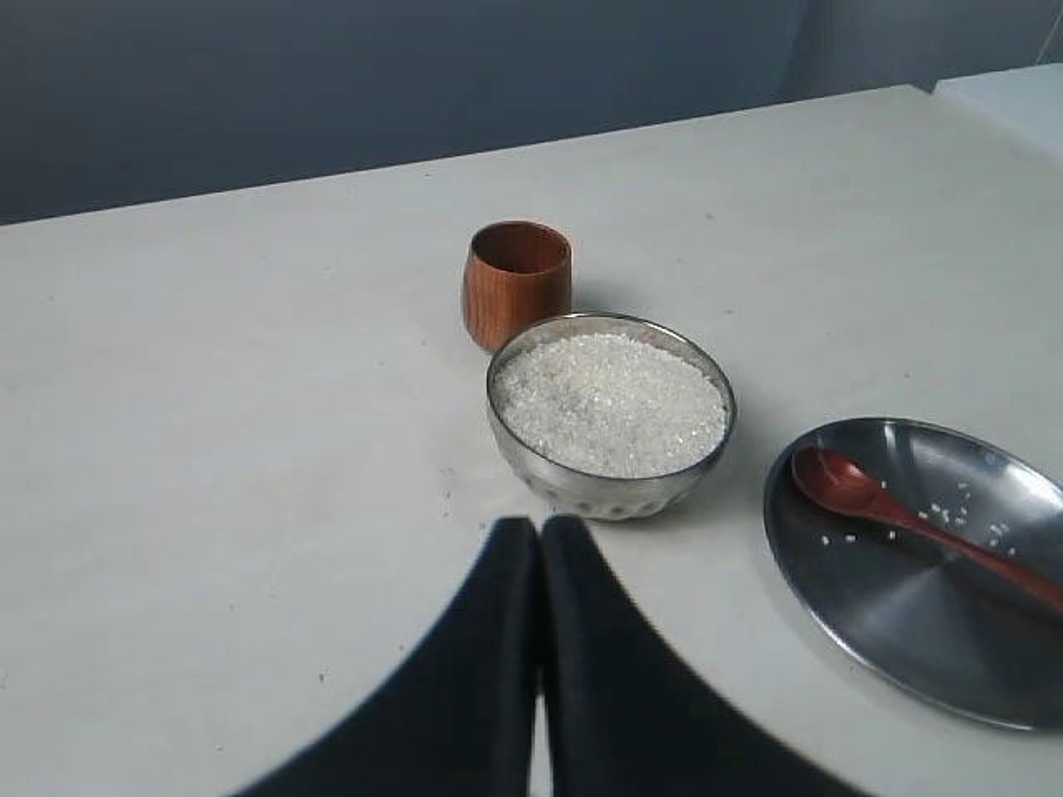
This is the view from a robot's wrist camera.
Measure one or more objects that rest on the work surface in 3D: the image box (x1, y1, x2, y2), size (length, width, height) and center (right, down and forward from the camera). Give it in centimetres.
metal bowl: [487, 314, 737, 521], [13.6, 12.7, 6.2], [3.6, 2.1, 48.0] cm

